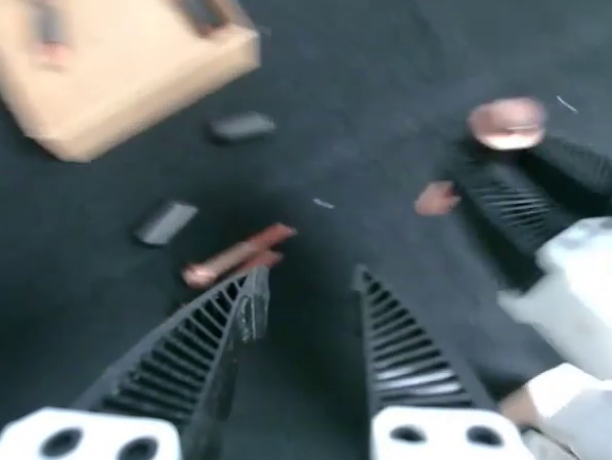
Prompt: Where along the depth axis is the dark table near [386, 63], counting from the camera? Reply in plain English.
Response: The depth at the dark table near [386, 63] is 347 mm.

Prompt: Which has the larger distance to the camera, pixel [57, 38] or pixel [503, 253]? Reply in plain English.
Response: Given pixel [57, 38] and pixel [503, 253], the farther one from the lens is pixel [57, 38].

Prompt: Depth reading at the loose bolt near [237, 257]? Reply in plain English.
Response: The distance between the lens and the loose bolt near [237, 257] is 300 mm.

